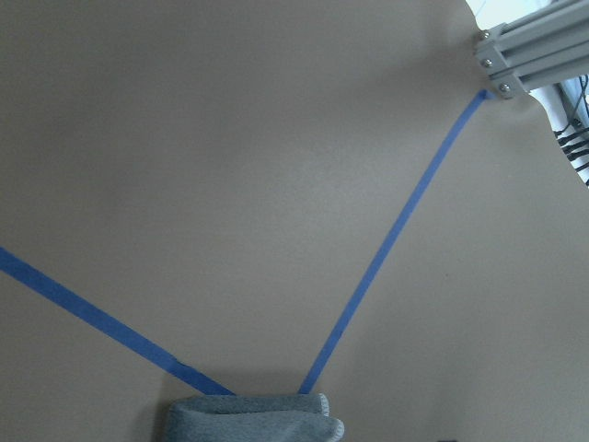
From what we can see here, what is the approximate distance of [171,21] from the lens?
0.924 feet

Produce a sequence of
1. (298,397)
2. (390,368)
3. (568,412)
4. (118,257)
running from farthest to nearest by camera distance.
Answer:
(568,412) → (390,368) → (298,397) → (118,257)

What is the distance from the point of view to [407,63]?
37.3 cm

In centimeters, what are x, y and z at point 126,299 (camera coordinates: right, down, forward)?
(-10.5, 4.8, 26.8)

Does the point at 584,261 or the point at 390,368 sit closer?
the point at 390,368

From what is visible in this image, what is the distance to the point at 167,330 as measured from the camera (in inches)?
11.00

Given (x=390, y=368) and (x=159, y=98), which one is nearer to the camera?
(x=159, y=98)

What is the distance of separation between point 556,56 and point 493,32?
60 mm

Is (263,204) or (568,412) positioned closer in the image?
(263,204)

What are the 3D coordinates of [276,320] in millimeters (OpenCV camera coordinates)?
(-13, 72, 316)

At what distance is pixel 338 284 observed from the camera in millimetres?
341

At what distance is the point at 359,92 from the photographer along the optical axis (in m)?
0.35

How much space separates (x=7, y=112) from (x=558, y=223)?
1.683ft

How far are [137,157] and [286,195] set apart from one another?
0.11m

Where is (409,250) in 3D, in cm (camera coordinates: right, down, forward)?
(10.0, 2.5, 37.4)

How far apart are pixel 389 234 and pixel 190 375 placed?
193mm

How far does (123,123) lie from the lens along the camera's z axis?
0.27 meters

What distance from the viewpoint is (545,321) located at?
0.46m

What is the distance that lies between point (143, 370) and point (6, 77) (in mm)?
191

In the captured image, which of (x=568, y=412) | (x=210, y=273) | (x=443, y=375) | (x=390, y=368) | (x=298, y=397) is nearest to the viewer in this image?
(x=210, y=273)

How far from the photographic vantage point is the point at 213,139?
0.29 meters

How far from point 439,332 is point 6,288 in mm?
337

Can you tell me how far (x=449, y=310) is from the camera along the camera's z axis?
1.302ft
